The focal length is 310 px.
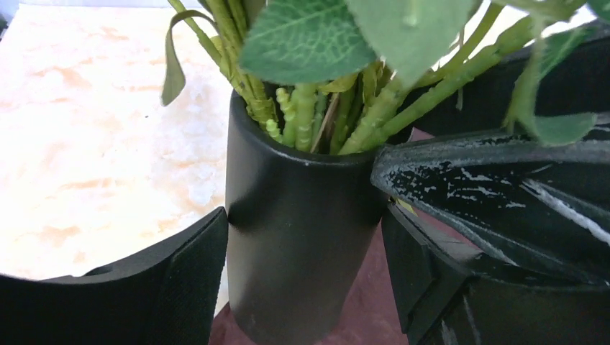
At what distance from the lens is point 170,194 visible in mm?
324

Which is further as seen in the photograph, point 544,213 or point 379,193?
point 379,193

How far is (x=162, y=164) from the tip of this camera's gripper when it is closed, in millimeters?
254

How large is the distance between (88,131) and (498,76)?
0.406 metres

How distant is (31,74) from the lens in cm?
38.9

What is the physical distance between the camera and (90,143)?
34.6 centimetres

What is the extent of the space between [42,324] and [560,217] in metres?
0.106

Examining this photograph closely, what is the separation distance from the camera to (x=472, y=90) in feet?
0.326

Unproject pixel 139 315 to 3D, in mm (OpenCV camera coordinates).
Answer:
(-37, 31, 66)

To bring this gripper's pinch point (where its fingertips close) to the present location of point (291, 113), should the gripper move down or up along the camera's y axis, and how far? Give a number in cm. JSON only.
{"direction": "up", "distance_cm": 3.8}

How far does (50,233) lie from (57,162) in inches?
3.27

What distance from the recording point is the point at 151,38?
17.86 inches

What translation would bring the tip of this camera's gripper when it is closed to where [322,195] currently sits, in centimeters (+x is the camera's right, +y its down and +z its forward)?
(0.4, -1.2, -4.8)

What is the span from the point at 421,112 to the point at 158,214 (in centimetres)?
28.8

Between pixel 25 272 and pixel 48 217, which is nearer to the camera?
pixel 25 272

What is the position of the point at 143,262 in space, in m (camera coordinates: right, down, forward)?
(-0.044, 0.024, 0.081)

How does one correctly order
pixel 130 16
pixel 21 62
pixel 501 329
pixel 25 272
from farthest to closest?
pixel 130 16, pixel 21 62, pixel 25 272, pixel 501 329

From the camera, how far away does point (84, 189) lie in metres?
0.315

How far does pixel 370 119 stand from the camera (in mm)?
99

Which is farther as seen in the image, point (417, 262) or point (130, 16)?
point (130, 16)

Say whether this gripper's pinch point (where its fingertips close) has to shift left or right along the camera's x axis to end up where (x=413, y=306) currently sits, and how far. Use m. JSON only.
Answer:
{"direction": "right", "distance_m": 0.035}

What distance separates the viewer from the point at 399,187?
0.091 metres

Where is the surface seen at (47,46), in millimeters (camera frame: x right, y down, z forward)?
(-359, -172, 420)

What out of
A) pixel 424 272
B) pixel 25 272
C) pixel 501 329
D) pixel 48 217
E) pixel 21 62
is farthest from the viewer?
pixel 21 62

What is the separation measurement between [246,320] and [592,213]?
0.496 feet

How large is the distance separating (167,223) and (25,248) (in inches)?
4.79

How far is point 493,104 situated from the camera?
0.097m
